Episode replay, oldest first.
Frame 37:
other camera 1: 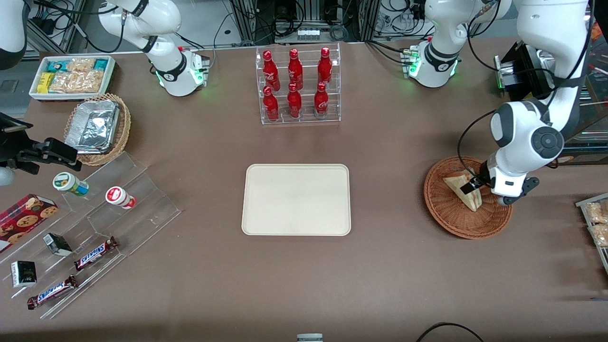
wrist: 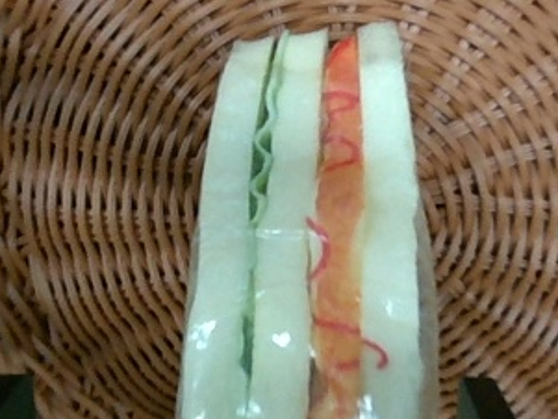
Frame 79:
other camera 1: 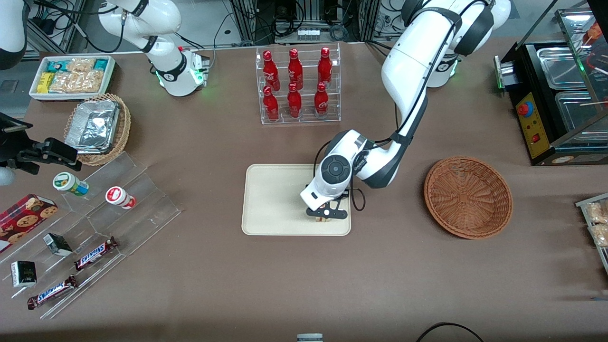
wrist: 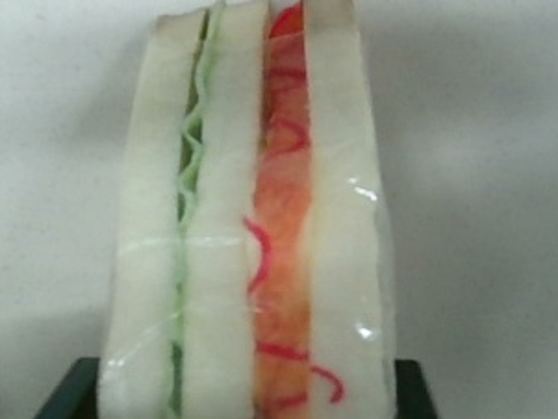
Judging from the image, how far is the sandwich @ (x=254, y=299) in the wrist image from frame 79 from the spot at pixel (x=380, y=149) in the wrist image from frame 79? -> About 0.073 m
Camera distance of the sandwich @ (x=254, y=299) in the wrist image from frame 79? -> About 0.120 m
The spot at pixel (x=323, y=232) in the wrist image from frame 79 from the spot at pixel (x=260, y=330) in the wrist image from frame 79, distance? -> About 0.019 m
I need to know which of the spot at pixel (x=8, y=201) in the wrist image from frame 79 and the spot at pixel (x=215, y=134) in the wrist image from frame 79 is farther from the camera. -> The spot at pixel (x=8, y=201) in the wrist image from frame 79
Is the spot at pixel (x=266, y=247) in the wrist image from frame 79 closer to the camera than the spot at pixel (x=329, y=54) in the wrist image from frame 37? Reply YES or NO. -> YES
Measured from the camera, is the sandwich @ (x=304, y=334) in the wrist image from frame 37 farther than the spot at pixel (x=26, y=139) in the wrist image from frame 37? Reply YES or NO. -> NO
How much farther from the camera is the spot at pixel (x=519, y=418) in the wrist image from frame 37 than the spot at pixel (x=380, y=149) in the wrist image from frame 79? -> 0.057 m
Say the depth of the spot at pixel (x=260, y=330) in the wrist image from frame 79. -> About 0.118 m
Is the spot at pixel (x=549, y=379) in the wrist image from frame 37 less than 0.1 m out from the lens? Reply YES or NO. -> NO
